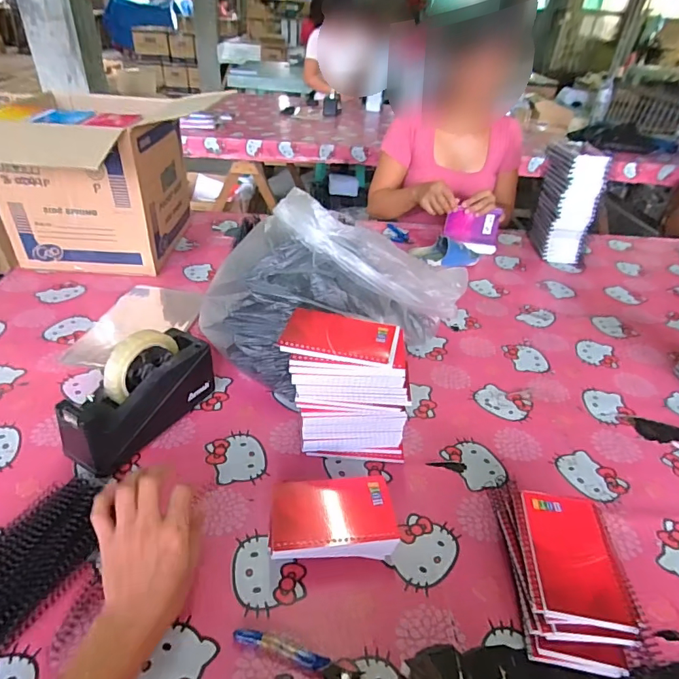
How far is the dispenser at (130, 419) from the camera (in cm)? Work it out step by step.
Endpoints: (66, 457), (204, 341)
Real span ≈ 23.9 cm
Apparent span = √((204 − 66)² + (457 − 341)²) = 180 px
Focal length ≈ 460 px
Distance = focal length × real span / apparent span = 460 × 23.9 / 180 = 61.1 cm
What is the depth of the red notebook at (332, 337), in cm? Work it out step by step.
Endpoints: (284, 328), (396, 347)
Real span ≈ 13.7 cm
Apparent span = √((396 − 284)² + (347 − 328)²) = 114 px
Distance = focal length × real span / apparent span = 460 × 13.7 / 114 = 55.3 cm
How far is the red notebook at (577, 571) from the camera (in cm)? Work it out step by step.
Endpoints: (519, 492), (638, 633)
Real span ≈ 18.5 cm
Apparent span = √((638 − 519)² + (633 − 492)²) = 185 px
Distance = focal length × real span / apparent span = 460 × 18.5 / 185 = 46.0 cm
